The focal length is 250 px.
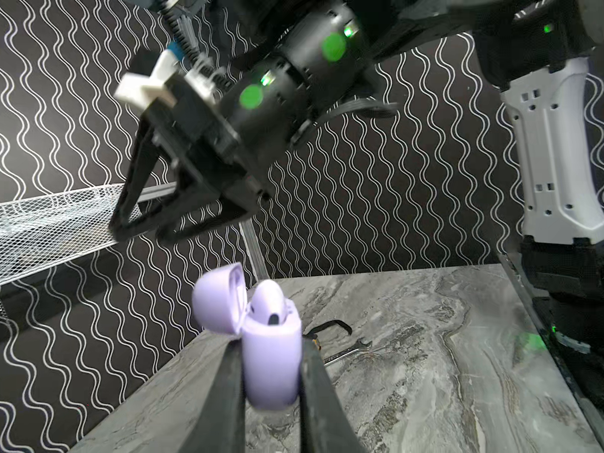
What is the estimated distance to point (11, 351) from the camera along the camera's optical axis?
41.1 centimetres

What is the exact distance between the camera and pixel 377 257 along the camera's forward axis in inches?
31.70

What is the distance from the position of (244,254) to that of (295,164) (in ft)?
1.258

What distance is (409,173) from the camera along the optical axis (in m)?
0.692

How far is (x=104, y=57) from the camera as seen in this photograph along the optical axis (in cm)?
61.4

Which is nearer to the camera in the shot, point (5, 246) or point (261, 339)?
point (261, 339)

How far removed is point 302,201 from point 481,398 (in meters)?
0.615

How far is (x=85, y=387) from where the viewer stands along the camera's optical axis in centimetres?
49.6

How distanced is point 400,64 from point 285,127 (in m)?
0.602

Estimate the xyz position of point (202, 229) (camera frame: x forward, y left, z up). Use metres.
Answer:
(0.205, 0.084, -0.002)

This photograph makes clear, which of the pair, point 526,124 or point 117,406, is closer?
point 526,124

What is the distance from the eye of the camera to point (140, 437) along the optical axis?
42.3cm

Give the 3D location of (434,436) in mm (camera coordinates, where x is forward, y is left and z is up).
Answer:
(328, -152, -228)

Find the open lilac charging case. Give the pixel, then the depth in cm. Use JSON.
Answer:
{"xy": [273, 373], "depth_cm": 7.8}

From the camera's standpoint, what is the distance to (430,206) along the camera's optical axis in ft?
2.287

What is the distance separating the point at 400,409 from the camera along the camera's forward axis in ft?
1.203

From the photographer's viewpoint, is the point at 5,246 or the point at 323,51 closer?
the point at 323,51

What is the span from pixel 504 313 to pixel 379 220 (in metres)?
0.346
